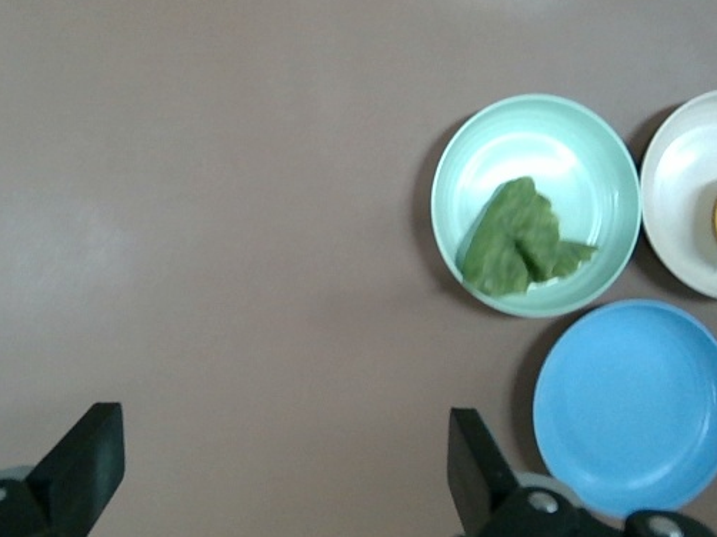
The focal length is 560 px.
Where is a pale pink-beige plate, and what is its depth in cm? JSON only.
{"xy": [689, 169], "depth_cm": 53.3}
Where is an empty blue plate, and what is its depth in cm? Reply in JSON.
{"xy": [632, 406], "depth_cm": 51.9}
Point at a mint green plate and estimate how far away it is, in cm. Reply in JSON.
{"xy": [577, 159], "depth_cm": 52.1}
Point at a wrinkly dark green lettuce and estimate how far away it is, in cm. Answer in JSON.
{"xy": [517, 240], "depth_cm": 49.9}
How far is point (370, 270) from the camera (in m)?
0.507
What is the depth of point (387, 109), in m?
0.511
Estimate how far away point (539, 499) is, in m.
0.105
